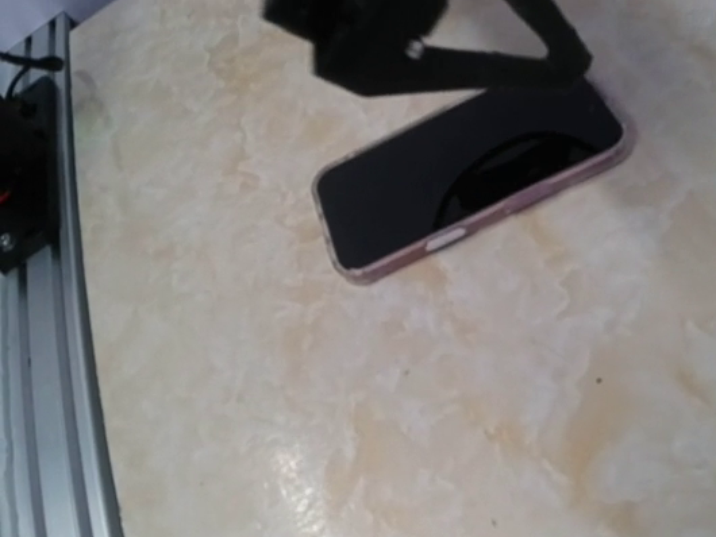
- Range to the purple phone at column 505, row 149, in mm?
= 322
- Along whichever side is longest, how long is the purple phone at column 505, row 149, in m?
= 0.148
